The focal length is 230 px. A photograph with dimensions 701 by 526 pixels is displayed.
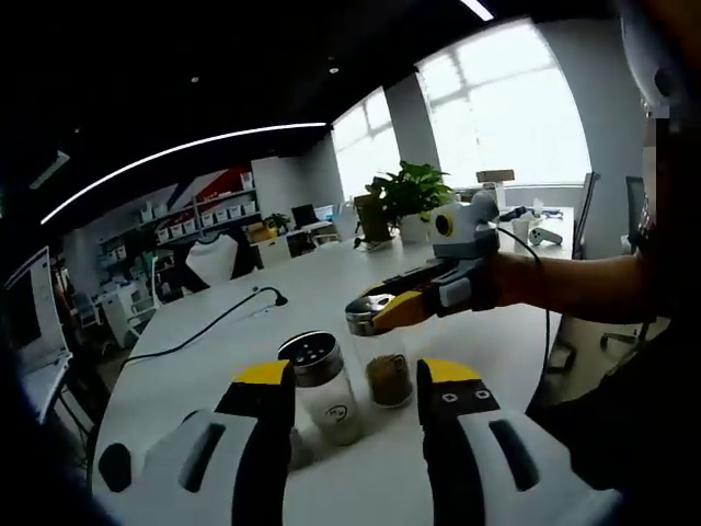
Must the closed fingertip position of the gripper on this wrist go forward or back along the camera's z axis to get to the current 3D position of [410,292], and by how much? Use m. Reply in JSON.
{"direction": "forward", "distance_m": 0.077}

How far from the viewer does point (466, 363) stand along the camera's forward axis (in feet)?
0.867

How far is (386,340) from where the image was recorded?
0.200 meters

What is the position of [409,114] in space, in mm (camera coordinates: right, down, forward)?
(656, -1875, 2471)

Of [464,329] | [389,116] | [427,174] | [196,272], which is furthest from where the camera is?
[389,116]

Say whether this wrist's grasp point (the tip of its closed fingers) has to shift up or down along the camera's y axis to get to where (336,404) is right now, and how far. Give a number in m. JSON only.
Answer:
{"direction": "down", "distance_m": 0.073}

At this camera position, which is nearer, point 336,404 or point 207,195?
point 336,404

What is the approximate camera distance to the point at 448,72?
183.1 centimetres

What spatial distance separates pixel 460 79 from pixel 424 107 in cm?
61.5

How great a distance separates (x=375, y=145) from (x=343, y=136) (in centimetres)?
91.8

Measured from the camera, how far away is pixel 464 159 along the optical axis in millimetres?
2194

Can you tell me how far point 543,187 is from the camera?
5.093ft

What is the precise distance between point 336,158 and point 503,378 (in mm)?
4551

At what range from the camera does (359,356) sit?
213mm

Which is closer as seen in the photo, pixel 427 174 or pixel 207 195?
pixel 427 174

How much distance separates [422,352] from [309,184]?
5.606 metres

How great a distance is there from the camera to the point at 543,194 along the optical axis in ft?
5.167

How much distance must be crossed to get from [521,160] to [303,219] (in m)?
2.986

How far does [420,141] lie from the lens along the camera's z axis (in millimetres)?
2522

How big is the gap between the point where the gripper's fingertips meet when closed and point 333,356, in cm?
5.4

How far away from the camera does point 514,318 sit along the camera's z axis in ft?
1.044

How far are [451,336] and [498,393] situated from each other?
0.139 meters

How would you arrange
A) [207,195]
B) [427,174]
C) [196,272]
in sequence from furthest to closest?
[207,195] → [196,272] → [427,174]

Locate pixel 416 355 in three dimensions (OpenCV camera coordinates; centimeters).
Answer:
(8.6, 13.9, 31.1)

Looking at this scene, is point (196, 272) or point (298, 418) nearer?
point (298, 418)

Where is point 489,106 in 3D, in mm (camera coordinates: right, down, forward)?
(1351, -1586, 1689)

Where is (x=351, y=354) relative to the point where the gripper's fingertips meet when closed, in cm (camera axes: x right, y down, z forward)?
(-0.8, 9.9, 22.4)
